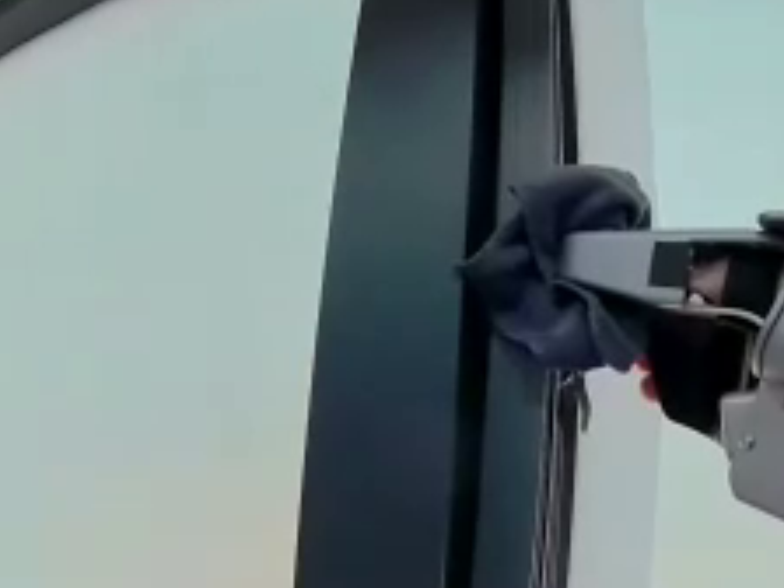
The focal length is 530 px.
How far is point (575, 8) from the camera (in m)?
0.411
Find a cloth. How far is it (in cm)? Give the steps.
Location: (551, 320)
Edge pixels: (556, 169), (556, 369)
Span in pixels = 369 − 169 = 200 px
Physical span ≈ 9.7 cm
Distance from the camera = focal length × physical span ÷ span in pixels = 530 × 9.7 ÷ 200 = 25.7 cm
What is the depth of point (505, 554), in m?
0.240
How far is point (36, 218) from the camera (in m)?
0.624
